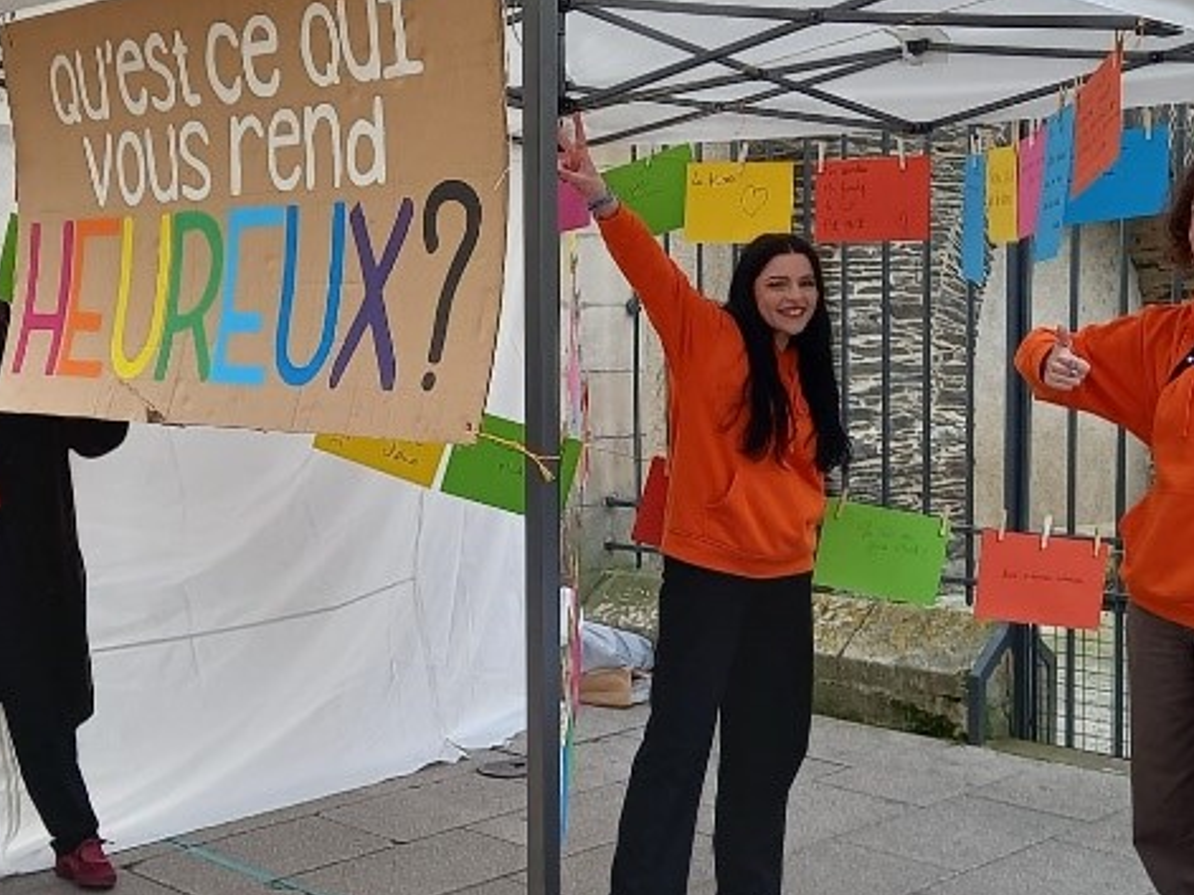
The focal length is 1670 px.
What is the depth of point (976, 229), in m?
4.742
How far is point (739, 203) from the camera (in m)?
4.359
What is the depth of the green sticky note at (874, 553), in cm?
391.8
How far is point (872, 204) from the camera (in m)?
4.445
